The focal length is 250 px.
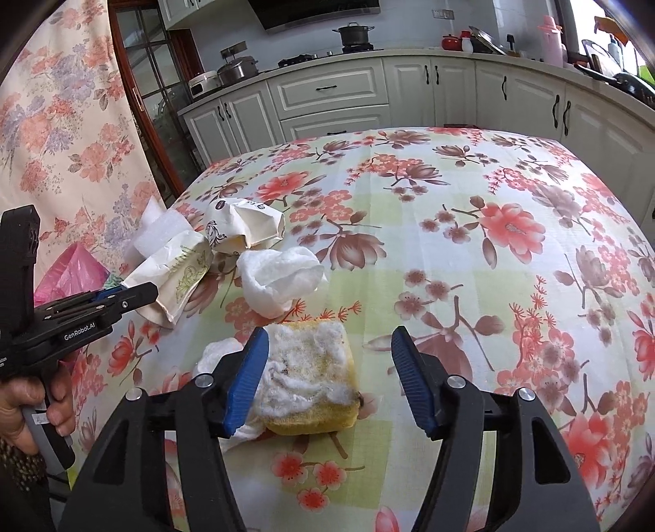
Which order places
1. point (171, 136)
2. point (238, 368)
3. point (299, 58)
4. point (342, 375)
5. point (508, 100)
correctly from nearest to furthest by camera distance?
point (238, 368), point (342, 375), point (508, 100), point (299, 58), point (171, 136)

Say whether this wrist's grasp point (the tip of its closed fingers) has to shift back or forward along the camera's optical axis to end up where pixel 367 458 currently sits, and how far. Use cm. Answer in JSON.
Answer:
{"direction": "back", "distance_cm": 1.8}

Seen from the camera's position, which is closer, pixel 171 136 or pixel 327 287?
pixel 327 287

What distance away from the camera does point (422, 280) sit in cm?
18.3

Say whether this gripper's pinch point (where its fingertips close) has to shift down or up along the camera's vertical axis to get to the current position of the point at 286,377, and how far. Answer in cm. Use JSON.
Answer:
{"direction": "down", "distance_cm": 1.8}

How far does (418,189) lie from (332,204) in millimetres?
100

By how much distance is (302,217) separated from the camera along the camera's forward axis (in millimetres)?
268

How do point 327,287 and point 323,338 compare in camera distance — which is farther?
point 327,287

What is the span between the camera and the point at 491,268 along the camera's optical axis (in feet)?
0.57

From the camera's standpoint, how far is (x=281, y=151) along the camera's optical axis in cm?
44.4

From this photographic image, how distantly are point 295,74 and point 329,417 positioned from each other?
172.6cm

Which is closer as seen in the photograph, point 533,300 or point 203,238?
point 533,300

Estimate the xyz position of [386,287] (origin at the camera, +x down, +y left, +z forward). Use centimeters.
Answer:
(1.3, -4.3, 18.6)

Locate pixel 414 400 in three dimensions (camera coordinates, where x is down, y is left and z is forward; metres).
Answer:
(0.048, -0.032, 0.081)

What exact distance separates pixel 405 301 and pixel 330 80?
1.60 m

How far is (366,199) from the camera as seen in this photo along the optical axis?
0.871ft

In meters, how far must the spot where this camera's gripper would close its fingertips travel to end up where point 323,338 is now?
0.009

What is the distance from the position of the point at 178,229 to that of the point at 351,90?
59.66 inches

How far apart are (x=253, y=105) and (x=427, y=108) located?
1.15 meters

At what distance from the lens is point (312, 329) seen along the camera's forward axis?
0.14m

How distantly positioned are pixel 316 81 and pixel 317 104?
0.16 metres

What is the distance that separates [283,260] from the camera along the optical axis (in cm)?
16.8

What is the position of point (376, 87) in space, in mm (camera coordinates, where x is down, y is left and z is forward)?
(-1118, -292, 1231)

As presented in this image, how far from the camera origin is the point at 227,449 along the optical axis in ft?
0.40

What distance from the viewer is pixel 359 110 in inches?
53.70

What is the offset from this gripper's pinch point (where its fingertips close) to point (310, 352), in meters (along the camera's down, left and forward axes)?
(0.008, 0.011, 0.002)

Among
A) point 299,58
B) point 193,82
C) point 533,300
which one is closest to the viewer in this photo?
point 533,300
